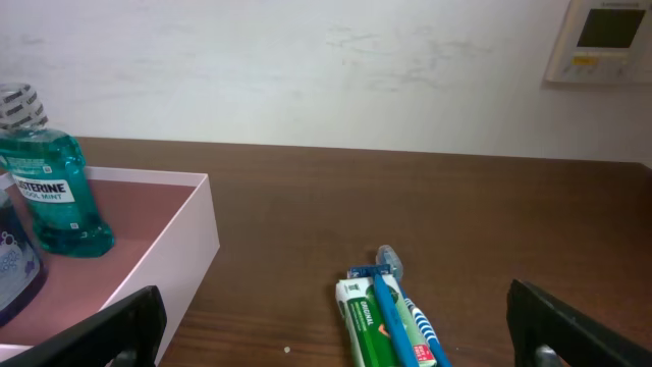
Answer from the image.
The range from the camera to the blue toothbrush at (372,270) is 31 cm.
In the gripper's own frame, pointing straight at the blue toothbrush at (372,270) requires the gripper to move down.
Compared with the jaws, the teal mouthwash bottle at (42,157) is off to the left.
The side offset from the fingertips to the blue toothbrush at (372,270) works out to 4 cm right.
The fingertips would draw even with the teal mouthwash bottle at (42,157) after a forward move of 19 cm.
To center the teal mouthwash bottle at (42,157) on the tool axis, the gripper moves 25 cm left and 3 cm down.
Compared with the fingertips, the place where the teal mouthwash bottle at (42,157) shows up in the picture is higher.
